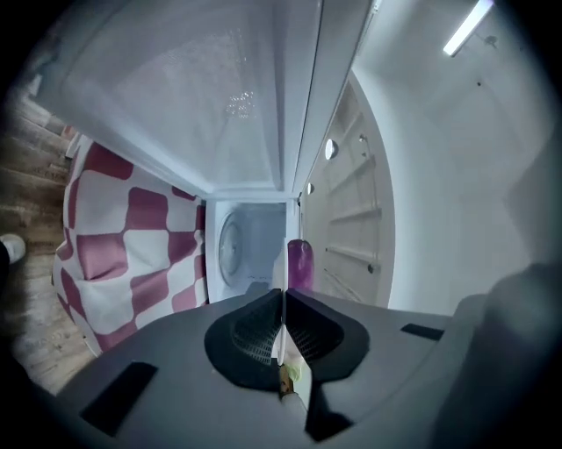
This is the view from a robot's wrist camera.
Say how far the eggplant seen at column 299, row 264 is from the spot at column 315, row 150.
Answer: ~13.2 cm
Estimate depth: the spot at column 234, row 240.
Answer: ~43.8 cm
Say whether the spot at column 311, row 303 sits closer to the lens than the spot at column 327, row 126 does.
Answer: yes
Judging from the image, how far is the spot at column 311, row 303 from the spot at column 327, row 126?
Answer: ~14.2 cm
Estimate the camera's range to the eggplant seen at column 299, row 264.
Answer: ~15.0 cm
